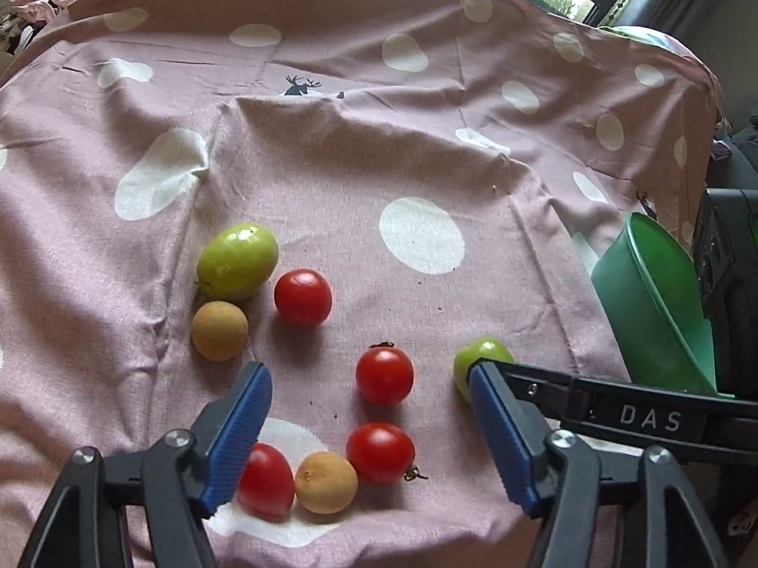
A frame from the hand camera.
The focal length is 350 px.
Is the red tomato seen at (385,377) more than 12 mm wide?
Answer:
yep
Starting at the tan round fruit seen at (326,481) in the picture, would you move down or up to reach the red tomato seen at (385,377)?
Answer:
up
